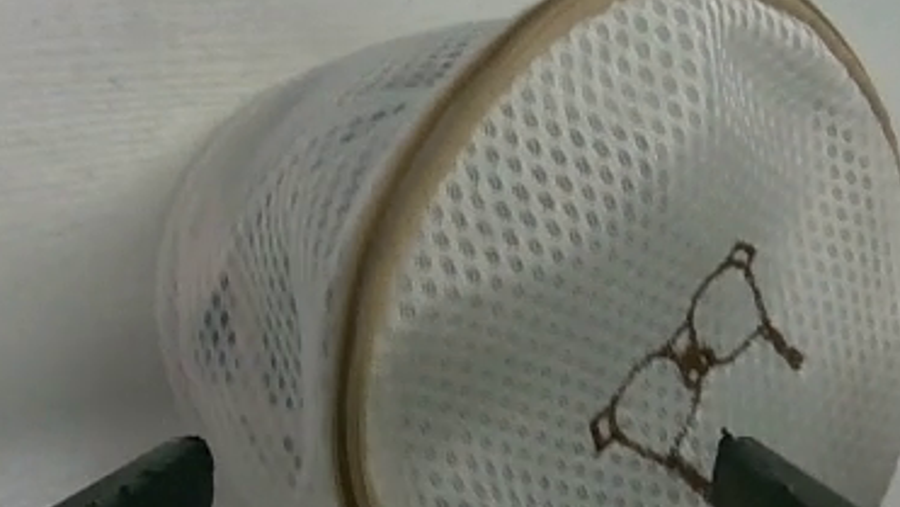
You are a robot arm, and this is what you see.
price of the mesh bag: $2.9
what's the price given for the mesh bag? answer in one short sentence the mesh bag's price is $2.9.
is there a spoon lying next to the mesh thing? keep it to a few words no, there's no spoon
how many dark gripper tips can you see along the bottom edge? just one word two
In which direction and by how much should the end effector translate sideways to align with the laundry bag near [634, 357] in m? Right by 0.031 m
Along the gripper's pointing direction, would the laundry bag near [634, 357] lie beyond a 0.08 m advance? No
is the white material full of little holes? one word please yes
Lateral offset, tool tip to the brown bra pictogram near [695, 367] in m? Right by 0.045 m
